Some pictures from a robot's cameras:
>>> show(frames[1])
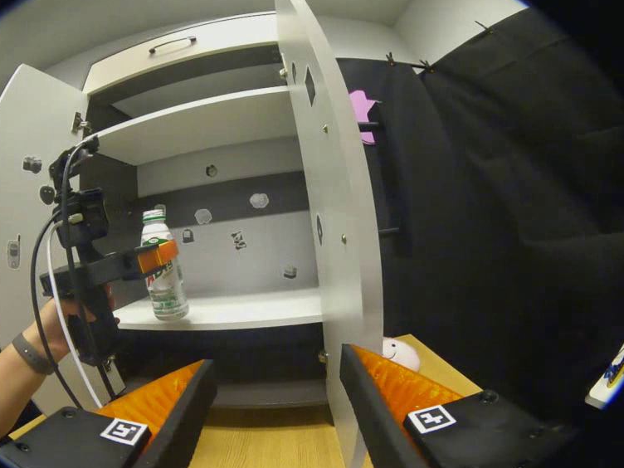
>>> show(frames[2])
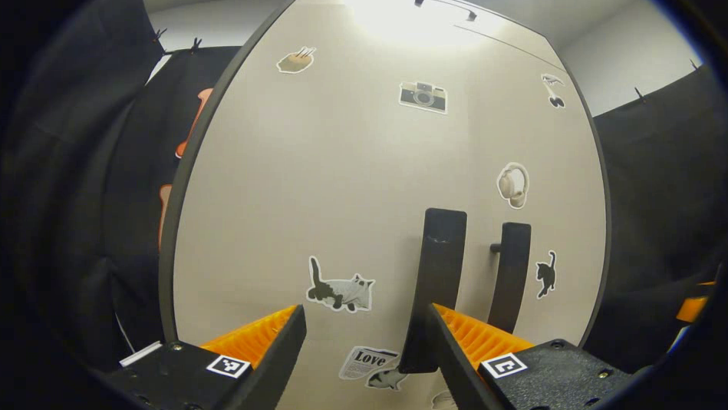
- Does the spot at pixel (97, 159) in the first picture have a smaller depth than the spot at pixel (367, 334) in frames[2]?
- nope
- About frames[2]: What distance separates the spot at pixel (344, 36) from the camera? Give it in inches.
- about 9.6 inches
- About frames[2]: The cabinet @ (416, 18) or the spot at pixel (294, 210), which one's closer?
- the spot at pixel (294, 210)
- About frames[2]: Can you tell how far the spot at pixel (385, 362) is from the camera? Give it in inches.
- about 6.6 inches
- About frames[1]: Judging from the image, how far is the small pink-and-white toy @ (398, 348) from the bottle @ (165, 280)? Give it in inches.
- about 25.6 inches
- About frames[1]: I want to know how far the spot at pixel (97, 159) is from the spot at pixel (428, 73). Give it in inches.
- about 50.2 inches
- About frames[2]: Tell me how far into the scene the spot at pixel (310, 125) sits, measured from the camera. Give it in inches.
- about 8.3 inches
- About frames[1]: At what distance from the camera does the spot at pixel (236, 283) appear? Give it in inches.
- about 24.6 inches
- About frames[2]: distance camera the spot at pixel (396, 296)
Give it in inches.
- about 7.2 inches
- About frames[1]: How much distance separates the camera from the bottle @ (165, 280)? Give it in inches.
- about 14.2 inches
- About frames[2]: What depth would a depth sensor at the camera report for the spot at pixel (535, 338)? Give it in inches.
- about 7.1 inches
